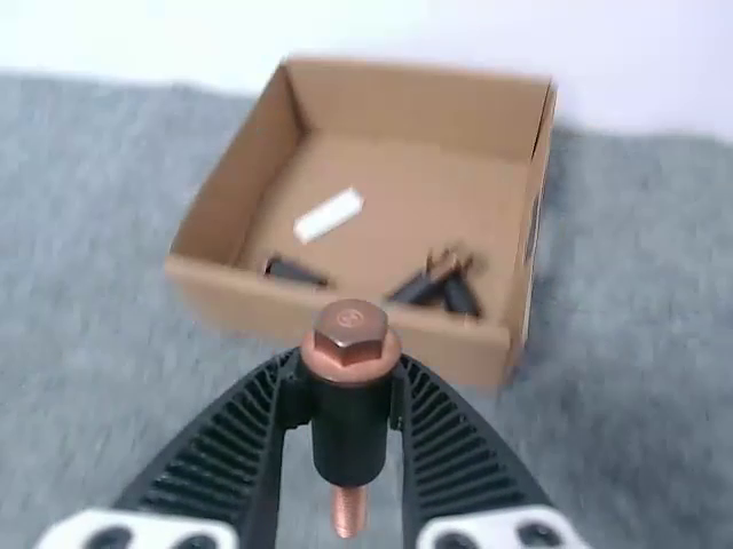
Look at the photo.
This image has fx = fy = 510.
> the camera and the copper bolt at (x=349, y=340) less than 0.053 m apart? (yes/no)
no
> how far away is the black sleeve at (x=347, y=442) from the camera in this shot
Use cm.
12.2 cm
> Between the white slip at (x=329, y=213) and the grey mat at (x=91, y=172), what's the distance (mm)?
209 mm
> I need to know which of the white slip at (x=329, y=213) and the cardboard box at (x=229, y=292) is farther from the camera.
the white slip
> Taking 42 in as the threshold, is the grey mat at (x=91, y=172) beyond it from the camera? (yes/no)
no
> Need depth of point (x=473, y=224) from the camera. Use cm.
36.0 cm
